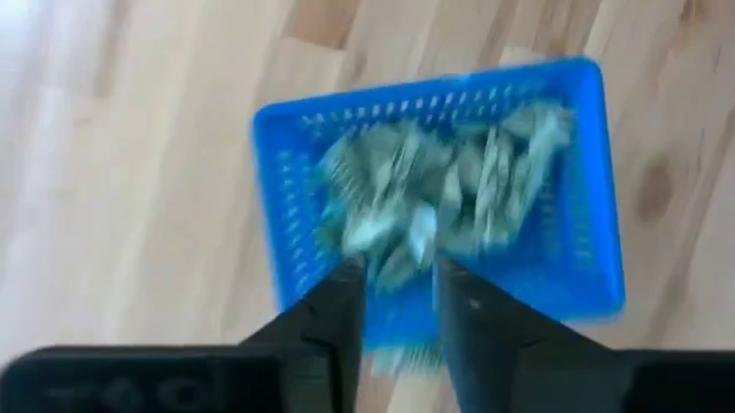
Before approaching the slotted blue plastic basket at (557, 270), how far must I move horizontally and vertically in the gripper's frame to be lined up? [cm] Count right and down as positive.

+8.6, +3.8

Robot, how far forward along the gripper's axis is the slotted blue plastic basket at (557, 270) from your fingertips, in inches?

2.8

